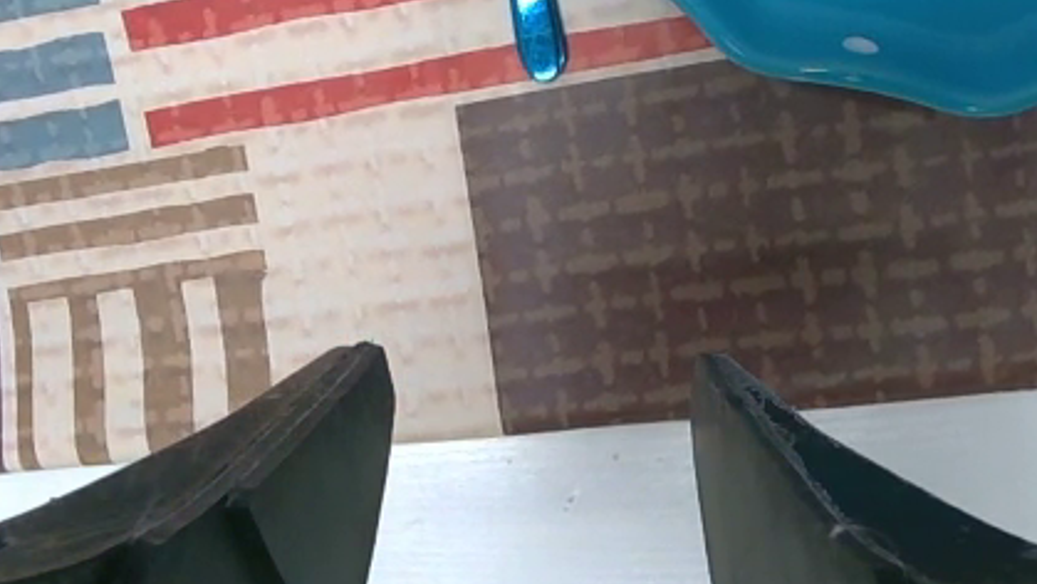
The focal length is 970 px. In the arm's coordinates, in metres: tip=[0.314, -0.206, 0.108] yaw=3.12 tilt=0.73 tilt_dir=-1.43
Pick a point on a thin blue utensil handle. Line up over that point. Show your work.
Thin blue utensil handle: at (538, 25)
Going straight down, the gripper lands at: (597, 262)
Error right in the image ≈ -0.015 m
Error up in the image ≈ 0.058 m
Image right, in the arm's axes = (cos(yaw), sin(yaw)) = (cos(3.12), sin(3.12)) = (-1.000, 0.022)
Image up, in the arm's axes = (-sin(yaw), cos(yaw)) = (-0.022, -1.000)
Move = error right × image right + error up × image up = -0.015 × (-1.000, 0.022) + 0.058 × (-0.022, -1.000) = (0.014, -0.058) m
Target = tip + move = (0.314, -0.206) + (0.014, -0.058) = (0.328, -0.264) m
Distance to move = √(0.014² + (-0.058)²) = 0.060 m
Lined up to begin with (within 0.02 m)? 0.060 ≥ 0.02, so no
